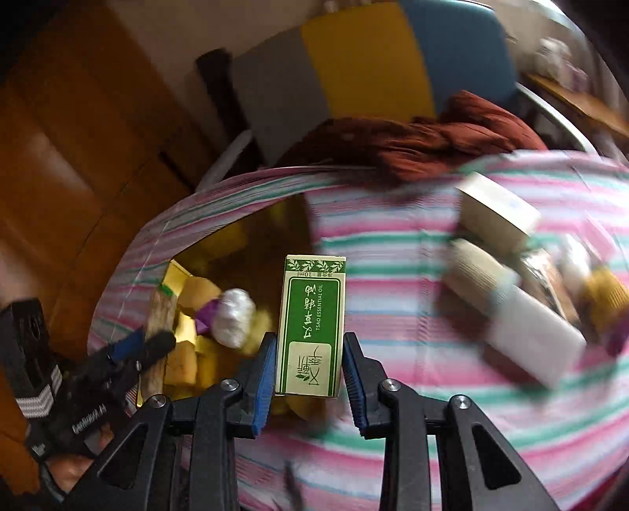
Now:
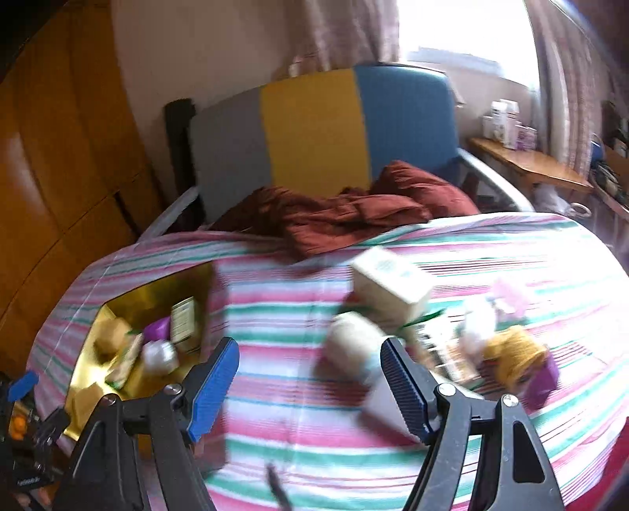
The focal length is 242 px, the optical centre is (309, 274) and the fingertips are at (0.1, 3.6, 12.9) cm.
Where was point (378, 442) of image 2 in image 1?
[502, 379]
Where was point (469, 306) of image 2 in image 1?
[564, 243]
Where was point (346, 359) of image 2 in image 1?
[472, 289]
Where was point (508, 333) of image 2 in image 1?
[600, 277]
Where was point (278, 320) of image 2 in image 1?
[386, 251]
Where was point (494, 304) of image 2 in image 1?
[585, 245]
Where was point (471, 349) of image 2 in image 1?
[571, 287]
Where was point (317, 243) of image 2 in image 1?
[413, 169]
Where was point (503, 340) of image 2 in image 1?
[597, 284]
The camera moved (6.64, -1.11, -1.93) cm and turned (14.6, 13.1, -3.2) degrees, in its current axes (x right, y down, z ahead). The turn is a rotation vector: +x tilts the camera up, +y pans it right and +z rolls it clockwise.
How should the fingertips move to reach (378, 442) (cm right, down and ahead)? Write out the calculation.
Match in image 1: (502, 379)
Lens distortion: too large to triangulate
Depth: about 17.6 cm
Right of the camera: about 6.4 cm
Down from the camera: about 15.4 cm
Offset = (right, down, depth) - fingertips = (6.4, 15.4, 17.6) - (0.1, 3.6, 12.9) = (6.3, 11.8, 4.7) cm
Between the fingers? no
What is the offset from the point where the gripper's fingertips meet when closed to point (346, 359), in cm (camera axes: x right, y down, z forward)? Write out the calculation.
Match in image 1: (472, 289)
Lens distortion: too large to triangulate
Depth: about 22.3 cm
Right of the camera: about 3.6 cm
Down from the camera: about 8.2 cm
Offset = (right, down, depth) - fingertips = (3.6, 8.2, 22.3) - (0.1, 3.6, 12.9) = (3.5, 4.6, 9.4) cm
Between the fingers? no
